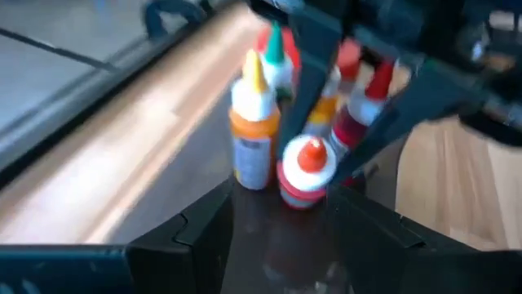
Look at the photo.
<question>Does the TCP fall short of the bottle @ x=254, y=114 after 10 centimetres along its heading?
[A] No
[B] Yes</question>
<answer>A</answer>
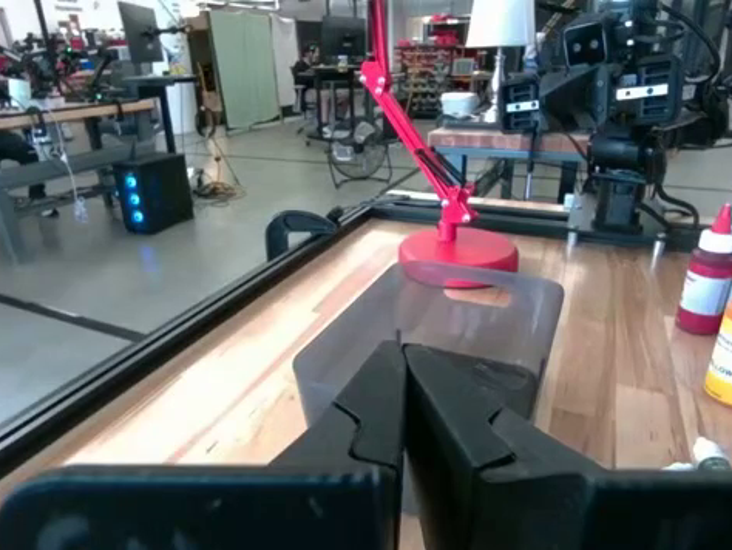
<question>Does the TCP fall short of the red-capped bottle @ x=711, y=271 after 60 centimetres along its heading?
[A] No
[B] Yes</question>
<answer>A</answer>
